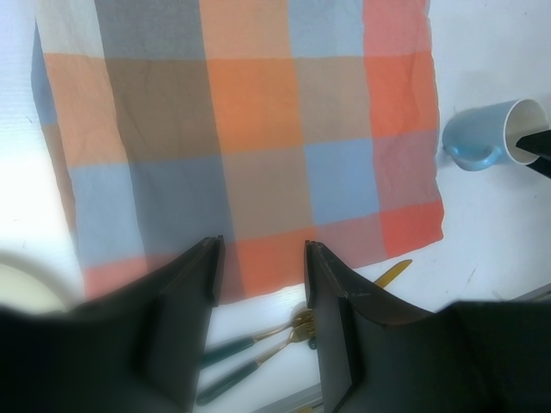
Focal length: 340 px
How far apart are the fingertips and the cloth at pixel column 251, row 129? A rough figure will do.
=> My estimate: 0.26 m.
